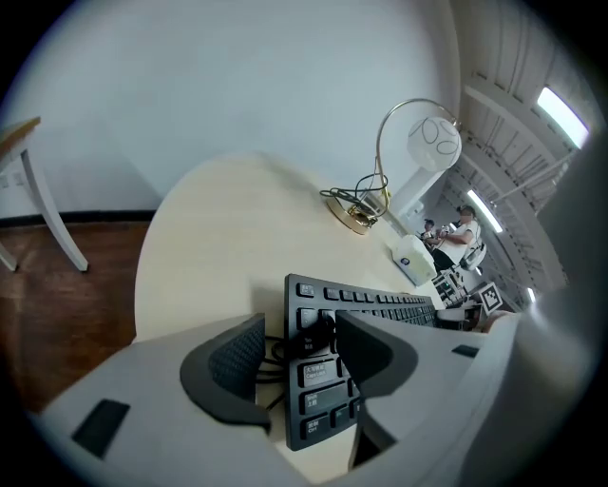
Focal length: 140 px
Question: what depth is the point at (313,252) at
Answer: 206 millimeters.

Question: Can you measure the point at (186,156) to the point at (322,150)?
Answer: 908 millimeters.

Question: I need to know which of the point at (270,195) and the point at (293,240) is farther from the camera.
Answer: The point at (270,195).

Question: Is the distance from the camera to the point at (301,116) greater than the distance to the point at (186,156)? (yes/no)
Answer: Yes.

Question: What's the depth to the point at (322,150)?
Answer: 991 millimeters.

